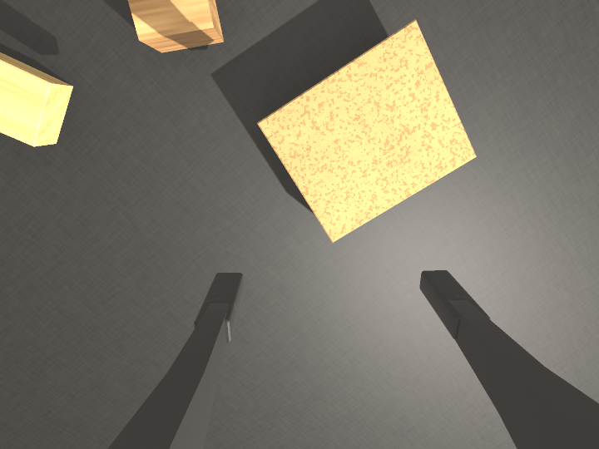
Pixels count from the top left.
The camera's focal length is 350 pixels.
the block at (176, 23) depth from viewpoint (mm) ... 198
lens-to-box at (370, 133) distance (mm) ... 216
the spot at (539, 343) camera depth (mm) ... 334
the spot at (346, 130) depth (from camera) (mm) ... 215
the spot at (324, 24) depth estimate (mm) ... 241
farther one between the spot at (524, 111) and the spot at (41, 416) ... spot at (41, 416)
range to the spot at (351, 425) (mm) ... 349
